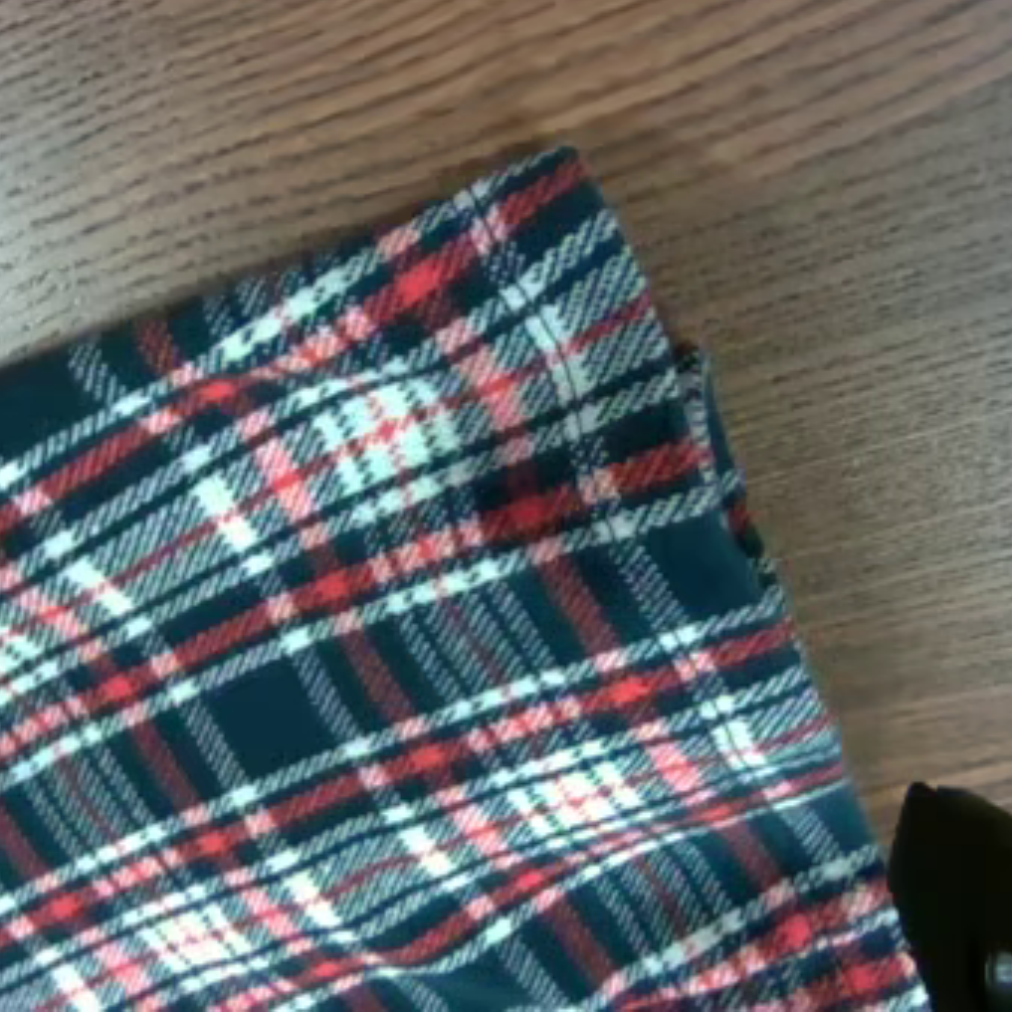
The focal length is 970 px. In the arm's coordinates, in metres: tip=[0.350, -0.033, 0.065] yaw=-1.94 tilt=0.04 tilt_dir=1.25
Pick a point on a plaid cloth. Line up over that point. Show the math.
Plaid cloth: at (291, 583)
Spot straight below the gripper: (468, 549)
Offset right in the image ≈ -0.030 m
Offset up in the image ≈ -0.013 m
Image right, in the arm's axes = (cos(yaw), sin(yaw)) = (cos(-1.94), sin(-1.94)) = (-0.361, -0.933)
Image up, in the arm's axes = (-sin(yaw), cos(yaw)) = (0.933, -0.361)
Move = offset right * image right + offset up * image up = -0.030 * (-0.361, -0.933) + (-0.013) * (0.933, -0.361) = (-0.001, 0.033) m
Goal = tip + move = (0.350, -0.033) + (-0.001, 0.033) = (0.349, 0.000) m
Distance to move = sqrt((-0.001)^2 + 0.033^2) = 0.033 m
Lined up before the move (within 0.02 m)? 0.033 >= 0.02, so no
